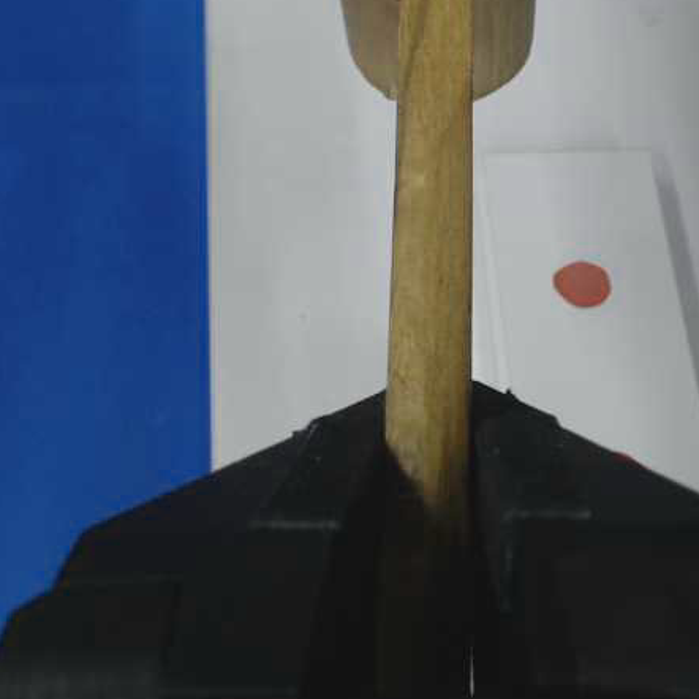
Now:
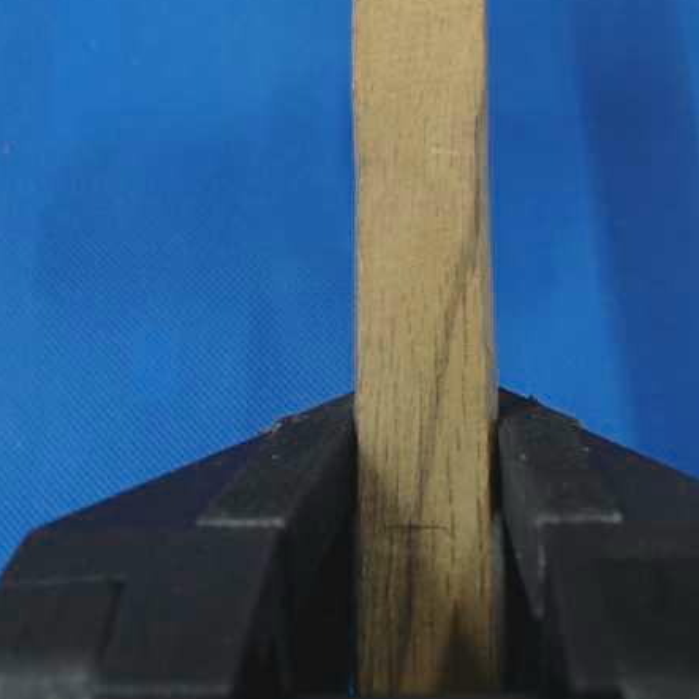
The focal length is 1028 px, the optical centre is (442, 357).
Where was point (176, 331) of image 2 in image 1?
out of view
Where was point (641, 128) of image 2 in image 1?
[100, 359]
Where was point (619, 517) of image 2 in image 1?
on the gripper
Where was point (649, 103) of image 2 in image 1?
[111, 336]
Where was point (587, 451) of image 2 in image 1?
on the gripper
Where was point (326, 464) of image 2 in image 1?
on the gripper
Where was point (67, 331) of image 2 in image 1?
out of view
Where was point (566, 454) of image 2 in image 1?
on the gripper
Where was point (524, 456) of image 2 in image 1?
on the gripper
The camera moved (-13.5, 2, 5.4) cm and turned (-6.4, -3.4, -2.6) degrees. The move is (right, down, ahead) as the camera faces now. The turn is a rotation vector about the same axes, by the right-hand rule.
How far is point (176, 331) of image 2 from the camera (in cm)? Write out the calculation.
Match in image 1: out of view, so can't triangulate
Depth ≈ 24.1 cm
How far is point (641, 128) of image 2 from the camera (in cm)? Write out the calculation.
Match in image 1: (100, 359)
Lens distortion: small
Without the rotation = (100, 359) rotated by (6.4, 3.4, 2.6) degrees = (167, 231)
Shift in x = 167 − 641 = -474 px
Pixels from centre = 167 − 442 = -275 px
Depth = (focal length × move right − pixels from centre × move ahead) ÷ shift = (1028 × (-13.5) − (-275) × 5.4) ÷ (-474) = (-13878 − (-1485)) ÷ (-474) = -12393 ÷ (-474) = 26.1 cm
